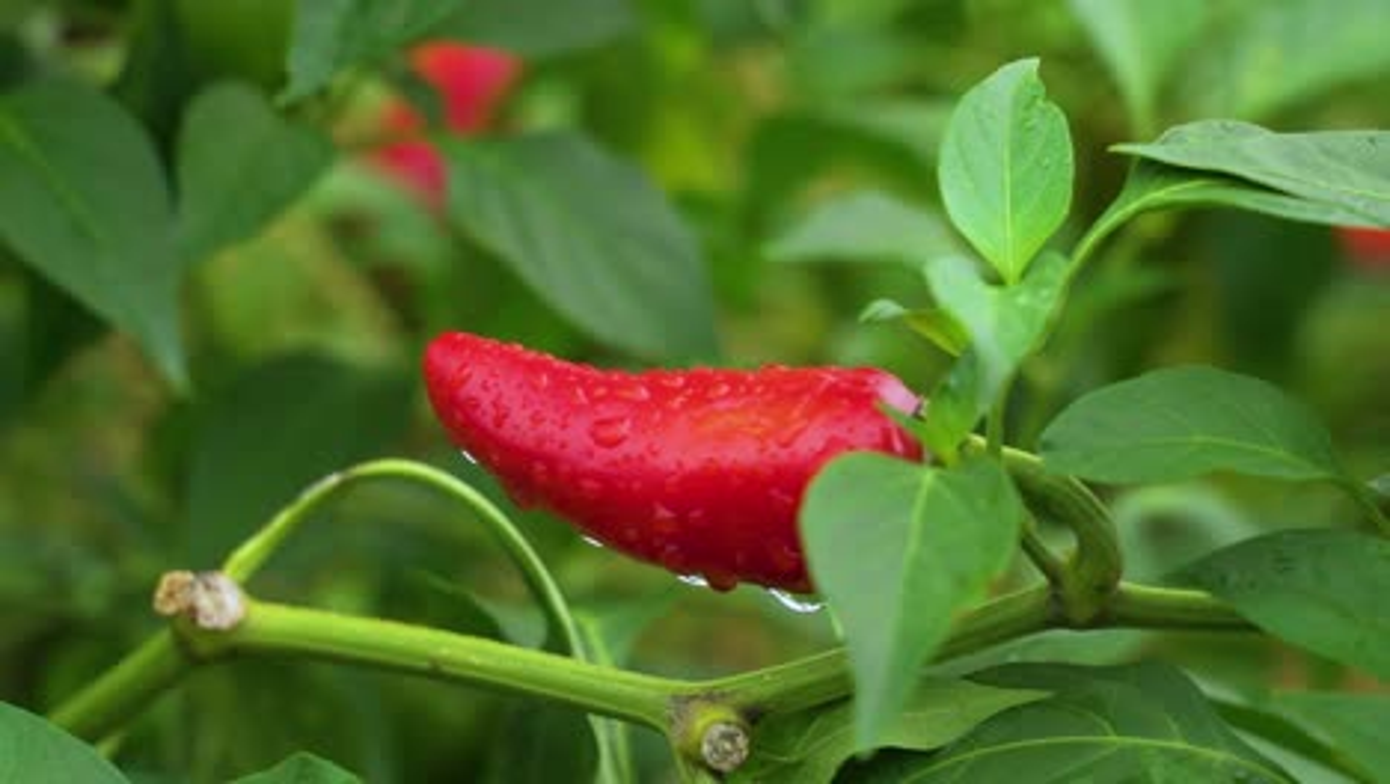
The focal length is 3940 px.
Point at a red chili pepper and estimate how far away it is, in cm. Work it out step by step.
Pixel: (663, 446)
Endpoints: (438, 411), (913, 458)
Size in the image = sqrt((913 - 438)^2 + (458 - 411)^2) = 477 px
True size: about 5.6 cm
Distance from the camera = focal length * true size / size in the image = 3940 * 5.6 / 477 = 46.3 cm
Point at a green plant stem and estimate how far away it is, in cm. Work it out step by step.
Pixel: (571, 672)
Endpoints: (54, 717), (1248, 628)
Size in the image = sqrt((1248 - 54)^2 + (717 - 628)^2) = 1197 px
True size: about 14.7 cm
Distance from the camera = focal length * true size / size in the image = 3940 * 14.7 / 1197 = 48.4 cm
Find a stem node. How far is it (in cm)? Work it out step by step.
Pixel: (200, 598)
Endpoints: (155, 589), (245, 610)
Size in the image = sqrt((245 - 155)^2 + (610 - 589)^2) = 92 px
True size: about 1.2 cm
Distance from the camera = focal length * true size / size in the image = 3940 * 1.2 / 92 = 51.4 cm
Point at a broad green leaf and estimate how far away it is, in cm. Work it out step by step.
Pixel: (1189, 432)
Endpoints: (1043, 432), (1326, 432)
Size in the image = 1326 - 1043 = 283 px
True size: about 3.3 cm
Distance from the camera = focal length * true size / size in the image = 3940 * 3.3 / 283 = 45.9 cm
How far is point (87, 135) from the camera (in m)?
0.617
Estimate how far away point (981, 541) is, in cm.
41.8
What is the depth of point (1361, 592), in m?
0.462
